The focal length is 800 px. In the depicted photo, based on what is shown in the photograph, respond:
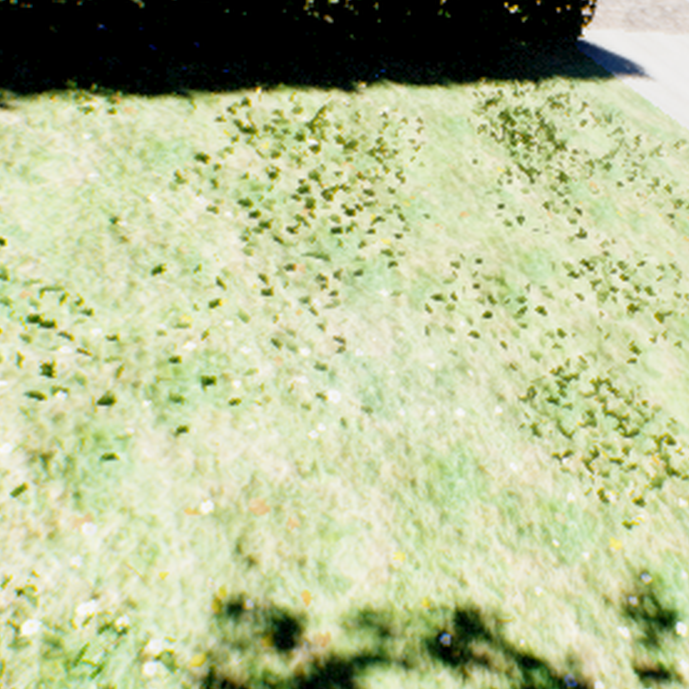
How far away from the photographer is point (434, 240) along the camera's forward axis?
7.92 m

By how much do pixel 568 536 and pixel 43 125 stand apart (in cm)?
550

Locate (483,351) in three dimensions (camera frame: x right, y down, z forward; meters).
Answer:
(1.23, 0.05, 6.92)

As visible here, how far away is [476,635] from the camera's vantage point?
16.5 ft

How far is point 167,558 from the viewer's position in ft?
16.0

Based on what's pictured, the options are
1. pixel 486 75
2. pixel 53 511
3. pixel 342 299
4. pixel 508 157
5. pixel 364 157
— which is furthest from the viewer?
pixel 486 75

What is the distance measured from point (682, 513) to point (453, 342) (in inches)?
91.7

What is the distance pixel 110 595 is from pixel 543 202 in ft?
21.3

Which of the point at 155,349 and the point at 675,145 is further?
the point at 675,145

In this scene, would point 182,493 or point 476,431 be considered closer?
point 182,493

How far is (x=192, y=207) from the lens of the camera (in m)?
7.13

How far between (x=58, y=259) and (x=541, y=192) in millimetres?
5547

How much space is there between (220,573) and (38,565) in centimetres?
89

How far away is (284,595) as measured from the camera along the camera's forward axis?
16.1 feet

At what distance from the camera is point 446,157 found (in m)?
9.26

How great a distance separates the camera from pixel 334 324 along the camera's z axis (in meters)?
6.61

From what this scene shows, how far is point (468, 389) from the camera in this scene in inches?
257

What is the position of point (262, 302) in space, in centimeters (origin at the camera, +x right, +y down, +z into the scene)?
(-59, -37, 655)

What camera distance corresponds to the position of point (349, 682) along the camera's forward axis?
15.3 feet

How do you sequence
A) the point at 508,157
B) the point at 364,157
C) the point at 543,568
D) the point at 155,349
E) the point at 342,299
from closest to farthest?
the point at 543,568, the point at 155,349, the point at 342,299, the point at 364,157, the point at 508,157

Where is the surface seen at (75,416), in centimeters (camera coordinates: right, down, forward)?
(-154, 38, 537)

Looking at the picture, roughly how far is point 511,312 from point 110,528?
3977 millimetres
